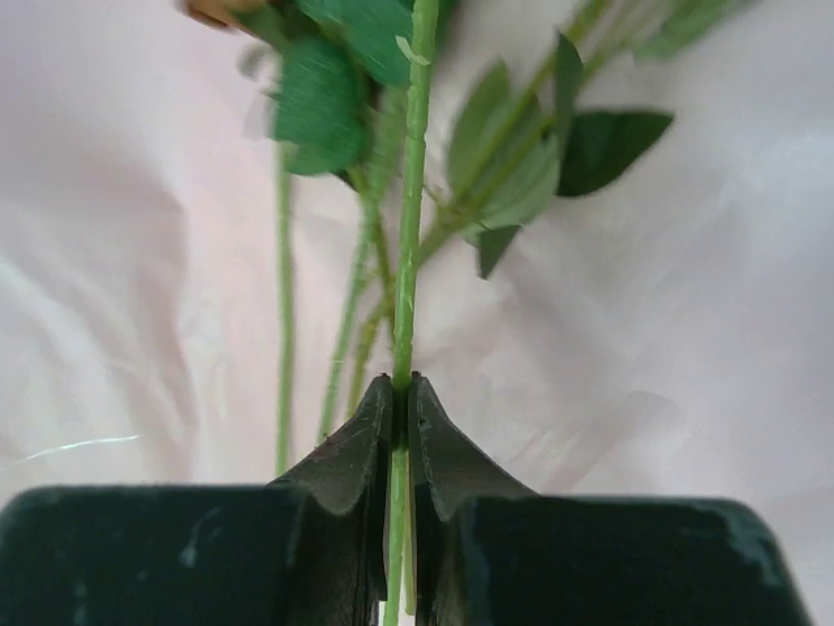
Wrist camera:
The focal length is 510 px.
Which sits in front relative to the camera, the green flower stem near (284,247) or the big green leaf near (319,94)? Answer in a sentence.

The big green leaf is closest.

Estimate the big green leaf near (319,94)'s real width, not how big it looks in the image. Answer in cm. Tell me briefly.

Something like 2.9 cm.

